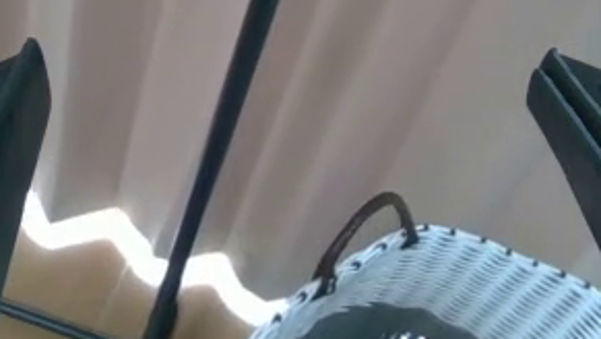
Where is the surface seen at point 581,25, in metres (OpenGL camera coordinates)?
(0.331, 0.171, -0.810)

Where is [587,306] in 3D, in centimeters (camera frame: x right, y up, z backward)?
(30.9, -14.7, -77.1)

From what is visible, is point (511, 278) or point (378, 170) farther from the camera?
point (378, 170)

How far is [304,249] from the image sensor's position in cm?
107.1

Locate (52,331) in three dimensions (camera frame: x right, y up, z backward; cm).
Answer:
(-34.5, -22.5, -93.4)

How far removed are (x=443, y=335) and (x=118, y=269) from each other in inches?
18.96

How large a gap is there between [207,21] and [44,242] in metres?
0.453

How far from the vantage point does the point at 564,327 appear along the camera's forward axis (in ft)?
2.580

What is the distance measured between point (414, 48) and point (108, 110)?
42.5 centimetres

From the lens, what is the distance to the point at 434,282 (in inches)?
31.02

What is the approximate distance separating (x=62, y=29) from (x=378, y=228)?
475 millimetres

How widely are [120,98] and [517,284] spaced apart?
55.1 cm

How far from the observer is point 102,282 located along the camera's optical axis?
3.296ft

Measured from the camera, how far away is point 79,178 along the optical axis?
3.356 ft

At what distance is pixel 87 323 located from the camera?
0.960m

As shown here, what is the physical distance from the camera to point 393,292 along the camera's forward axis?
792 mm

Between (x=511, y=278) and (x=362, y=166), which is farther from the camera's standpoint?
(x=362, y=166)

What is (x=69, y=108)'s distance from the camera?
0.925 m

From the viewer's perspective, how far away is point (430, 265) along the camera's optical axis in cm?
76.6

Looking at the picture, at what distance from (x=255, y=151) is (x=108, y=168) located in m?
0.228
